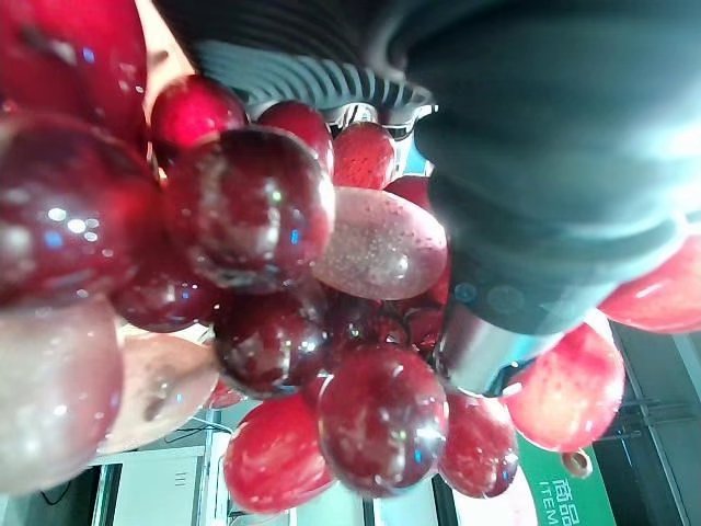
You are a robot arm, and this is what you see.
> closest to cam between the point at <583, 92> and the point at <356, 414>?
the point at <583, 92>
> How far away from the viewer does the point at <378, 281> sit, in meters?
0.087 metres
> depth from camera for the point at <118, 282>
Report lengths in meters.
0.082 metres
